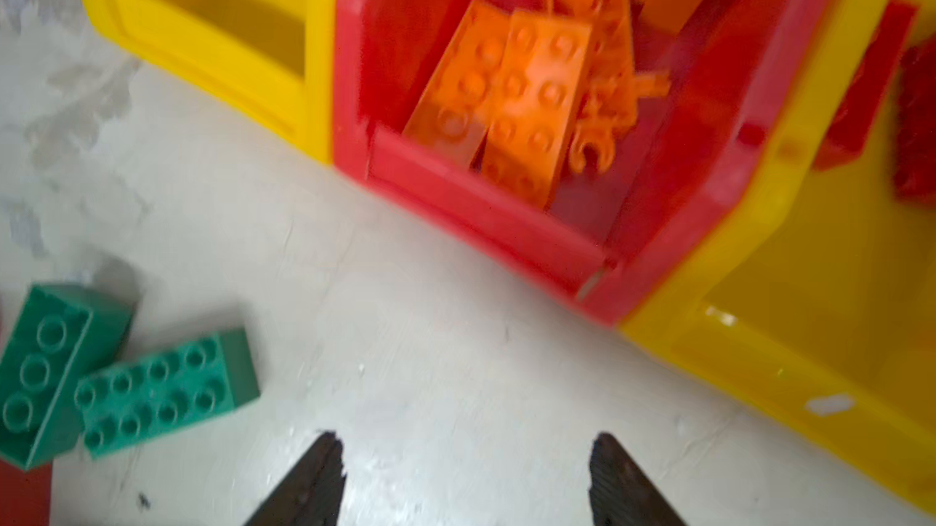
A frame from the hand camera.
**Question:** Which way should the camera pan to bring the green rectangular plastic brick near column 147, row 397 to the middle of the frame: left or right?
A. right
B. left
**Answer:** B.

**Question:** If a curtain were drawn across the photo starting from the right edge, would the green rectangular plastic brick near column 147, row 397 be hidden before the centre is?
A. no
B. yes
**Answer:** A.

